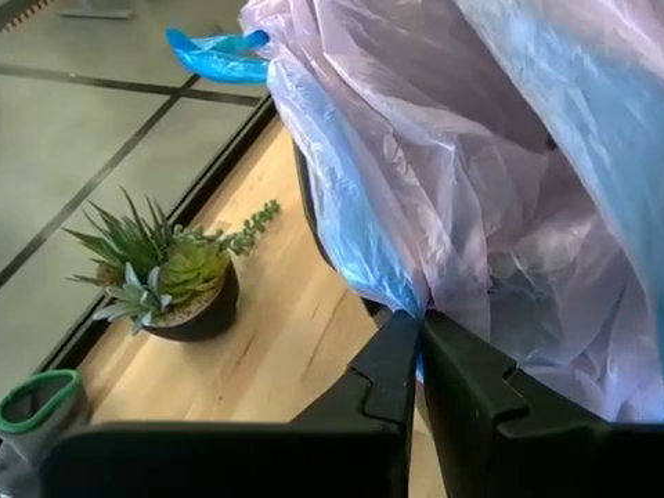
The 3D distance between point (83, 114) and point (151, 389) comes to 2.581 m.
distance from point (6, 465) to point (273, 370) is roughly 0.230 m
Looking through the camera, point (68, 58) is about 3.026 m away.
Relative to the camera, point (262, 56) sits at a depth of 0.143 m.
